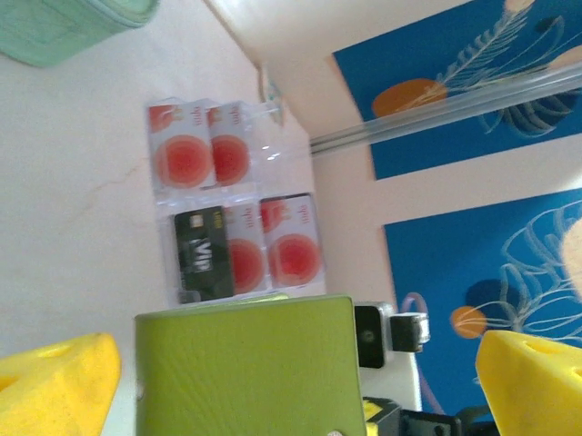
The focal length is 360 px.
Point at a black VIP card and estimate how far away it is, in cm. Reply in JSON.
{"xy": [201, 229], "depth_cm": 33.5}
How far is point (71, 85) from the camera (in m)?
0.270
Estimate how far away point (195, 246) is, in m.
0.332
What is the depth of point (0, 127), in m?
0.218
